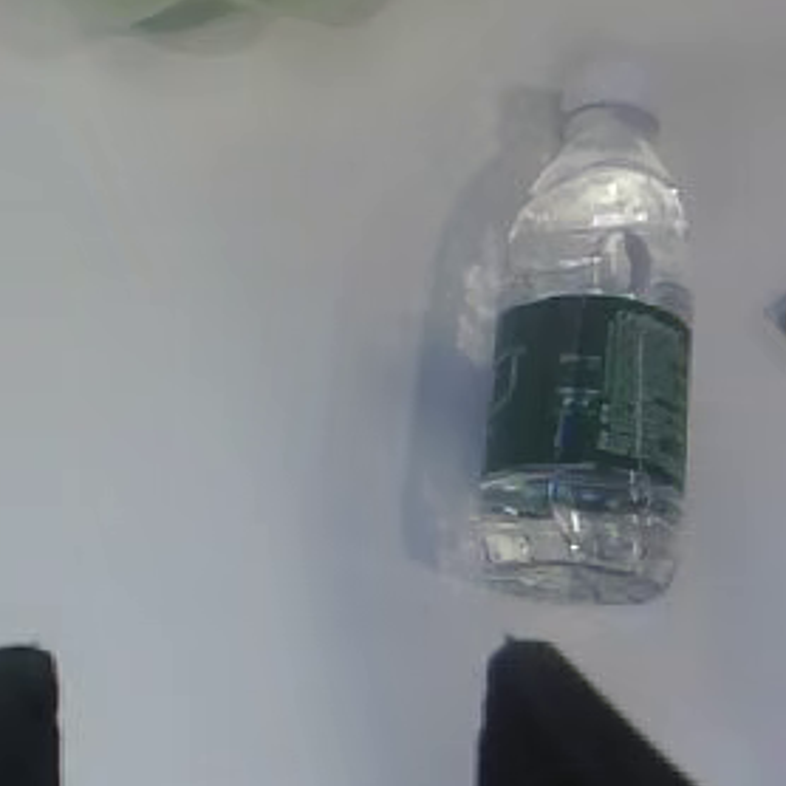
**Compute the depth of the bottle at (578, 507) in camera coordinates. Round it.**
0.40 m

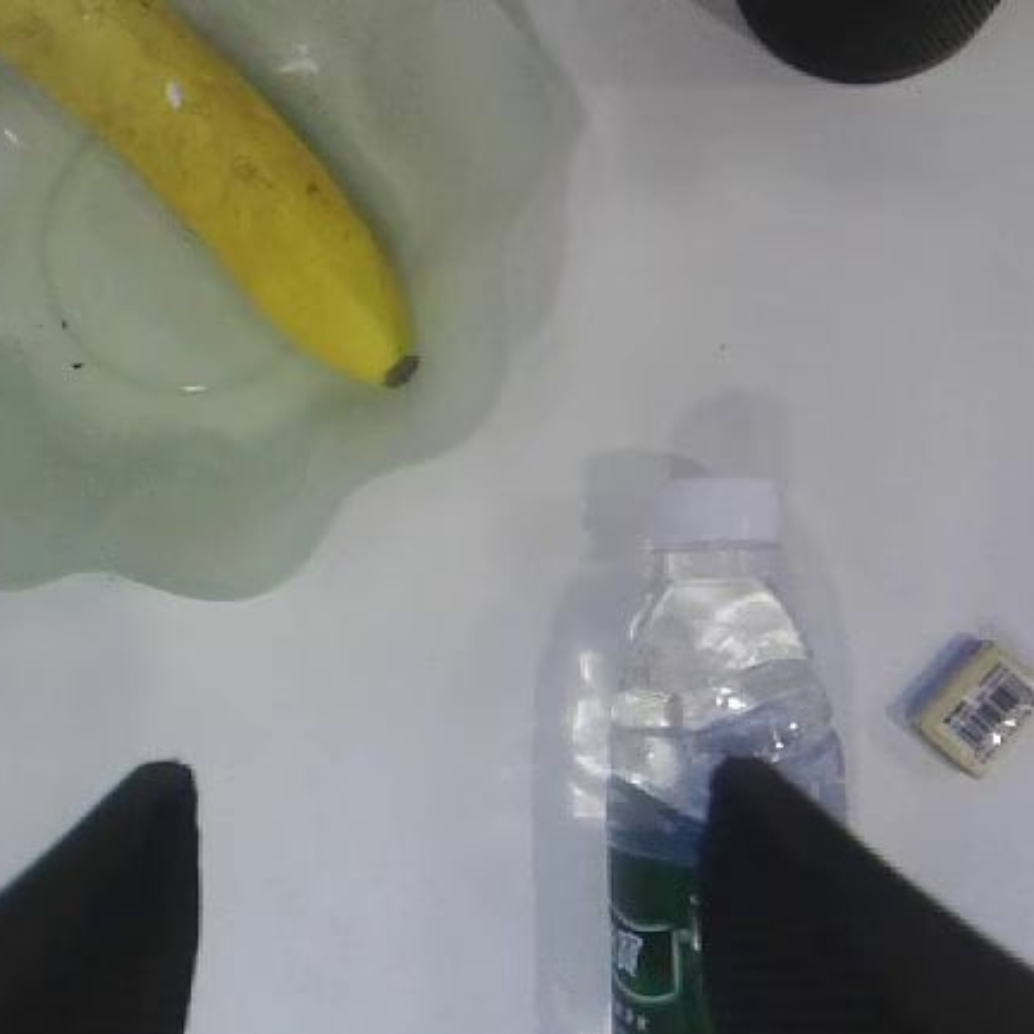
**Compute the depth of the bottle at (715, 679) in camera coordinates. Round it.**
0.29 m

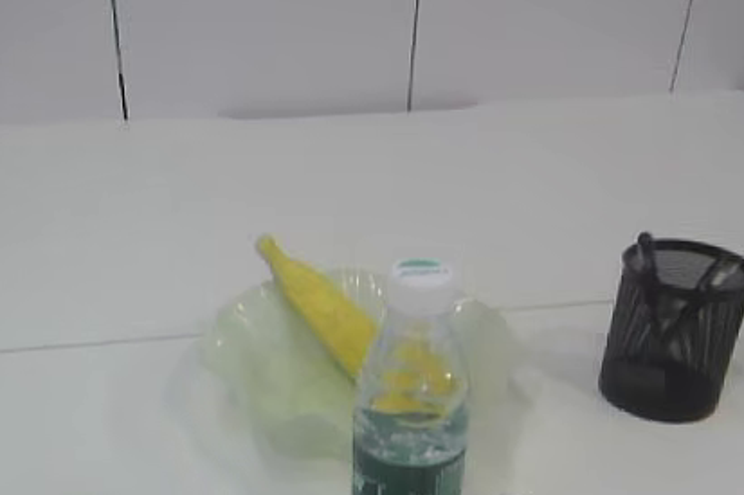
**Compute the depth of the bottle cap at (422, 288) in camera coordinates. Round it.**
0.40 m

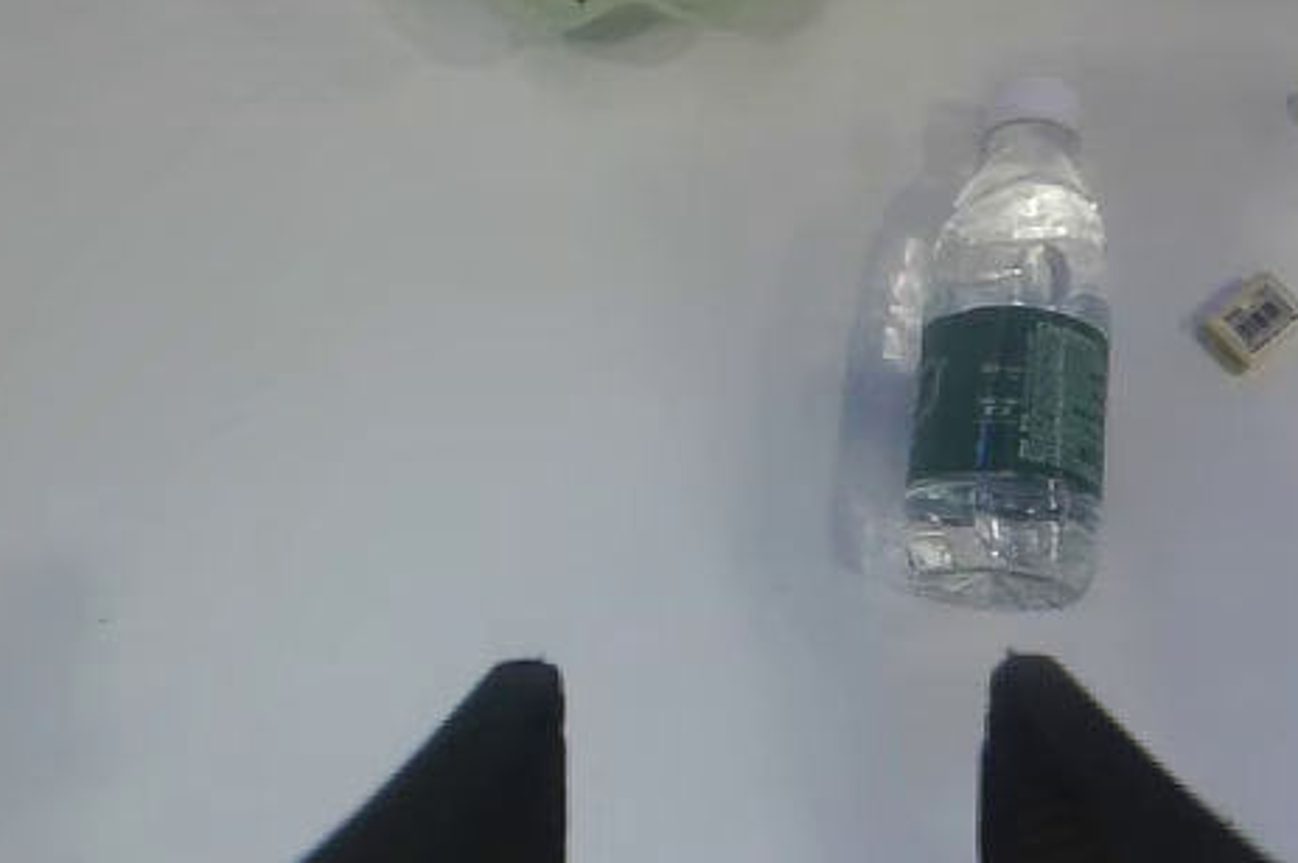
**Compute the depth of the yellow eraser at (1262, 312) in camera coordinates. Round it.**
0.48 m

